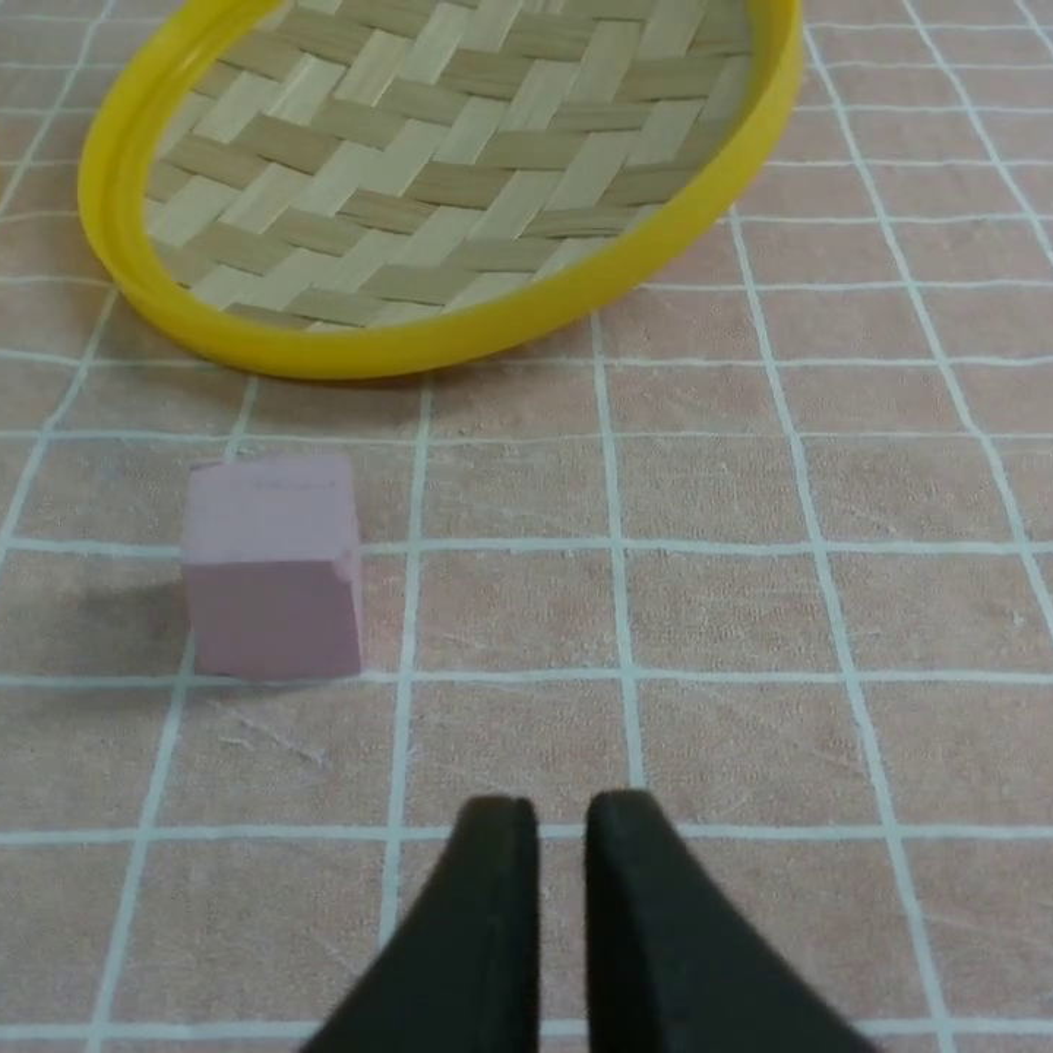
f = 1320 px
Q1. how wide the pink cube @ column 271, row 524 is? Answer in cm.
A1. 3.5 cm.

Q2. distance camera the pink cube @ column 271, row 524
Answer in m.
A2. 0.271 m.

